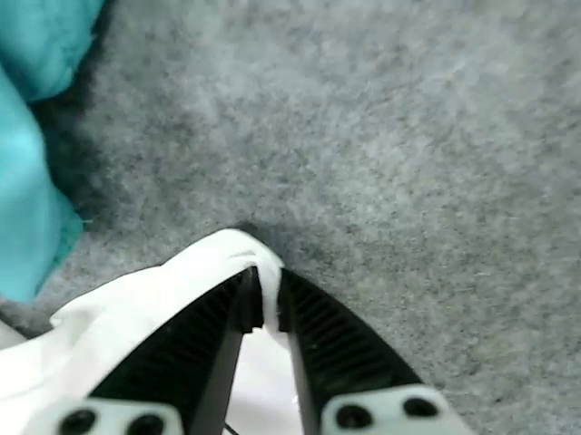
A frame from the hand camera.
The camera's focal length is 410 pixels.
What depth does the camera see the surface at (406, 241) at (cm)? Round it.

Close to 13cm.

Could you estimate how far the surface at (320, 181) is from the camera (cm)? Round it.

I'd estimate 12cm.

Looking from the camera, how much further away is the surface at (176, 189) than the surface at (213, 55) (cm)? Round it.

2cm, approximately.

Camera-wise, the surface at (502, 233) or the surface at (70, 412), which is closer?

The surface at (70, 412) is in front.

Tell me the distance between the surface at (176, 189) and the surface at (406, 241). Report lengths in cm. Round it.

Around 7cm.

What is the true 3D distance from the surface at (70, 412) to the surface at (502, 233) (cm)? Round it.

Roughly 12cm.

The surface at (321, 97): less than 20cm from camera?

yep

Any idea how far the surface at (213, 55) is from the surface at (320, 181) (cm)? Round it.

4cm or so.

